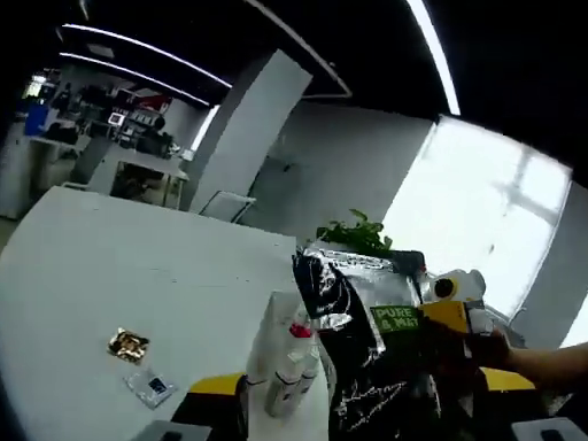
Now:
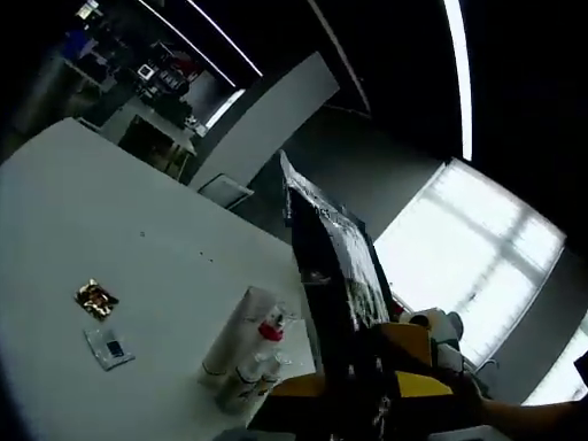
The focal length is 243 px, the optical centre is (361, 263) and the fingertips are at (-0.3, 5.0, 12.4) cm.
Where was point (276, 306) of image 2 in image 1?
[301, 304]
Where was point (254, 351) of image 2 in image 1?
[289, 353]
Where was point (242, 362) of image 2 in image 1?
[280, 365]
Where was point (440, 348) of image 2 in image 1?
[472, 314]
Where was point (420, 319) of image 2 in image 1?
[445, 283]
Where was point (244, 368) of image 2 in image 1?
[283, 371]
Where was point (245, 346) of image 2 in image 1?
[279, 350]
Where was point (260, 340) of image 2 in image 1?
[292, 341]
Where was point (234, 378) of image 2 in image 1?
[276, 382]
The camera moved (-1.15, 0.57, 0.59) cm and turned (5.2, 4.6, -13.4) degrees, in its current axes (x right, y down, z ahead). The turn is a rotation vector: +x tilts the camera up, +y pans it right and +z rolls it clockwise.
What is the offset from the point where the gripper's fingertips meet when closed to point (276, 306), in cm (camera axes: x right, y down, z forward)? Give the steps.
In image 1: (301, 304)
Lens distortion: small
With the camera's turn undone = (301, 304) rotated by (-5.2, -4.6, 13.4) degrees = (268, 310)
Parallax in x = 268 - 276 = -8 px, too small to triangulate
Depth ~ 31.6 cm
Right of the camera ~ -11.7 cm
Down from the camera ~ 5.8 cm
Offset = (right, down, depth) - fingertips = (-11.7, 5.8, 31.6) - (-0.3, 5.0, 12.4) = (-11.4, 0.8, 19.2) cm
Is that point where the fingertips would close? no
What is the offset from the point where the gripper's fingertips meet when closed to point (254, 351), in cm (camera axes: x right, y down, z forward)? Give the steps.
In image 1: (289, 353)
Lens distortion: too large to triangulate
Depth ~ 30.6 cm
Right of the camera ~ -15.3 cm
Down from the camera ~ 12.6 cm
Offset = (right, down, depth) - fingertips = (-15.3, 12.6, 30.6) - (-0.3, 5.0, 12.4) = (-15.0, 7.6, 18.2) cm
Is that point where the fingertips would close? no
